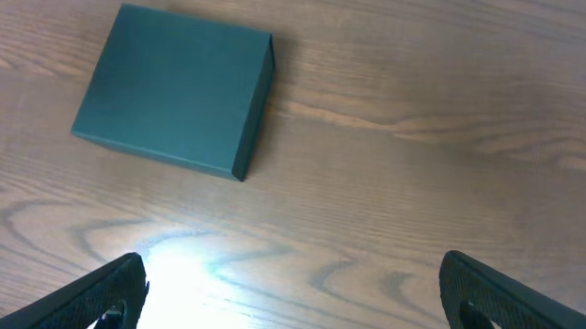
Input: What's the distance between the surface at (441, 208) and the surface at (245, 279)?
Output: 27.8 centimetres.
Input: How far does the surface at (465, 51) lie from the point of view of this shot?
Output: 45.7 centimetres.
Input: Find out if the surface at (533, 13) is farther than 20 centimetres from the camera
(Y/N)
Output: Y.
